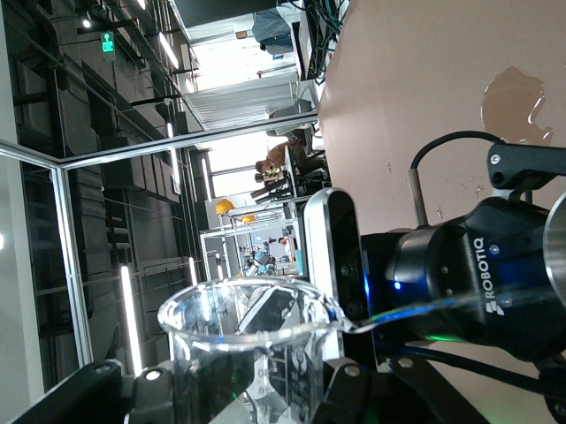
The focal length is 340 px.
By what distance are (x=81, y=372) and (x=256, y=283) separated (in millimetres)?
66

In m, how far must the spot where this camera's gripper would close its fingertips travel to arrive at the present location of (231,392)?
0.062

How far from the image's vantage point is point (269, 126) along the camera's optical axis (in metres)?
1.465

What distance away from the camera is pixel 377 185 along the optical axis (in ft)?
2.846

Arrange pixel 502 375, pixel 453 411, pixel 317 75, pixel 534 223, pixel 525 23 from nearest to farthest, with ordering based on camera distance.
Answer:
pixel 453 411 < pixel 534 223 < pixel 502 375 < pixel 525 23 < pixel 317 75

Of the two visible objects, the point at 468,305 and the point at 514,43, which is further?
the point at 514,43

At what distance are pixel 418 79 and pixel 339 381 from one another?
22.01 inches

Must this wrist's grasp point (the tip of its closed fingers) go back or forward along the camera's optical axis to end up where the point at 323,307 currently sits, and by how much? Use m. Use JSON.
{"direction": "back", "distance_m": 0.040}

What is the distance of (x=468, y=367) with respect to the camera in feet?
0.586

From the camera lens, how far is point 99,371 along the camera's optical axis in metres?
0.097

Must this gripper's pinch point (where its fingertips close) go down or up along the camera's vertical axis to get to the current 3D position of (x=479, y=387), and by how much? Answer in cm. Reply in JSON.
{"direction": "down", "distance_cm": 21.7}

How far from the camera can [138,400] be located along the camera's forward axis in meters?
0.096

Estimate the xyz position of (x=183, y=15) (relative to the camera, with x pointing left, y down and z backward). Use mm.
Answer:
(319, -624, -1068)

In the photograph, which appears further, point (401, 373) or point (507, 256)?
point (507, 256)

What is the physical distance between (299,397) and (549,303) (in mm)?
118

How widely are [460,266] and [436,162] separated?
0.420 meters

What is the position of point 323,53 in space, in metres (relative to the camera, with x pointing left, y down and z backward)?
(-0.126, -0.526, -1.119)

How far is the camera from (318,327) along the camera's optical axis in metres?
0.110

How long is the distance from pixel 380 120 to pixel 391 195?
17.0cm

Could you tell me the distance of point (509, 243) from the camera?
154 mm

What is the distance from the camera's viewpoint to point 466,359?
0.595 feet

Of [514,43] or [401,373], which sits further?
[514,43]

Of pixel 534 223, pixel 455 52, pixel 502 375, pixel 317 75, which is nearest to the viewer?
pixel 534 223

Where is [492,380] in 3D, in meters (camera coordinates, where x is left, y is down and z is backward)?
(-0.304, 0.245, -0.497)

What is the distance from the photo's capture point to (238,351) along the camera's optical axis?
101 millimetres

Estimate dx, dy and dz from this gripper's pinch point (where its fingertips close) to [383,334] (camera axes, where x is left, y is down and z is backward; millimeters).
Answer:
(-66, 8, -28)

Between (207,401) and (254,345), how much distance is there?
0.019 m
